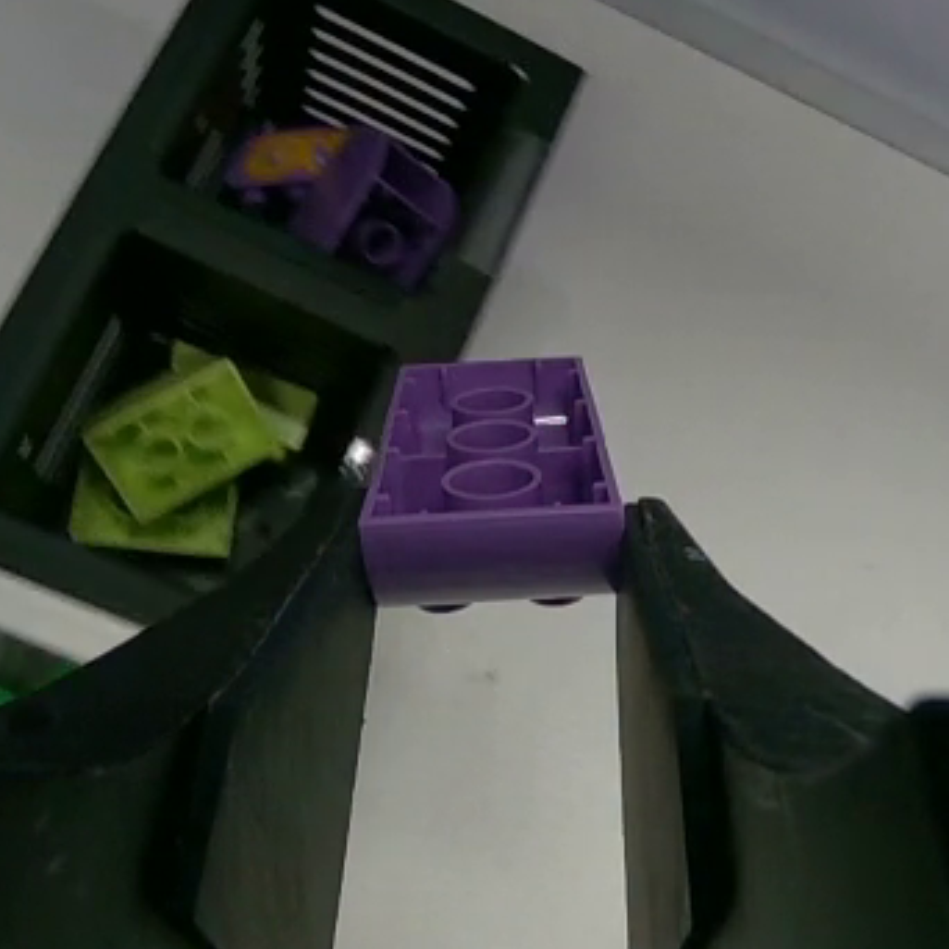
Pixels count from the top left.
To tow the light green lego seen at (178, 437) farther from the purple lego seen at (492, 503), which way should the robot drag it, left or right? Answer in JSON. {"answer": "left"}
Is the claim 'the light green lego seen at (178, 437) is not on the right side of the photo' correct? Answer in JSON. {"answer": "yes"}
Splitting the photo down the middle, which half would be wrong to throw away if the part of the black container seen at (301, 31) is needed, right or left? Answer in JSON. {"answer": "left"}
